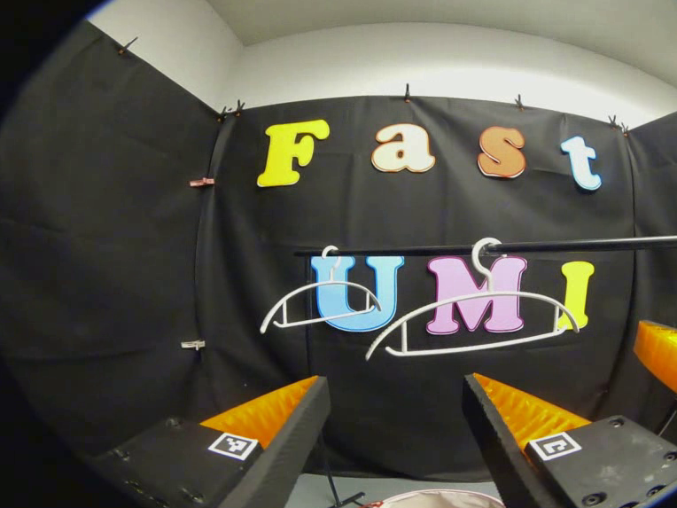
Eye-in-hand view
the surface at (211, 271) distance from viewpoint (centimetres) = 105.7
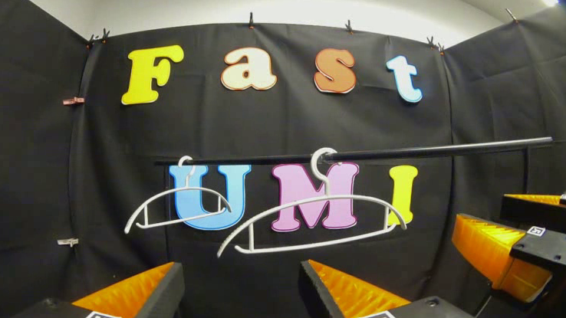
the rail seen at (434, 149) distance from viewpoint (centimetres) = 47.4
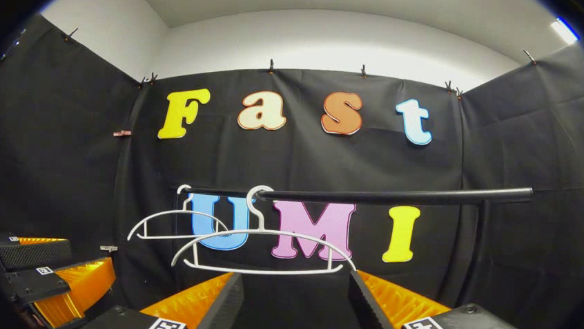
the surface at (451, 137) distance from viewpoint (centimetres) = 98.2
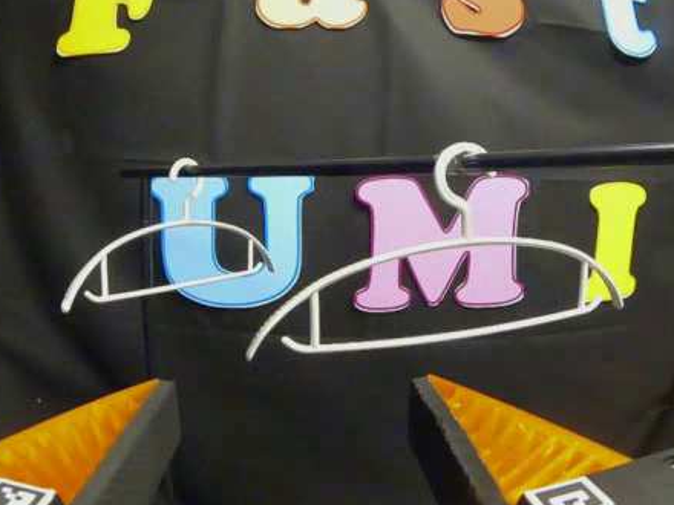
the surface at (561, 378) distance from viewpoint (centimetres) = 102.0
